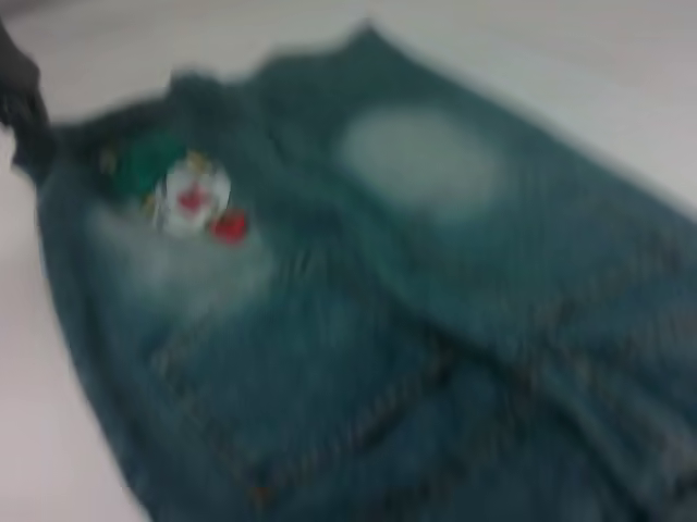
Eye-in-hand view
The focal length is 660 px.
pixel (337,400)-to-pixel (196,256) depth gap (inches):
3.6
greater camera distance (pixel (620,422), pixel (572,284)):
pixel (572,284)
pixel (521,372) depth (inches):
12.6
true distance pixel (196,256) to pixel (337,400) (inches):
5.8
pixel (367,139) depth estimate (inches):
19.3
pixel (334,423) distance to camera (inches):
12.3
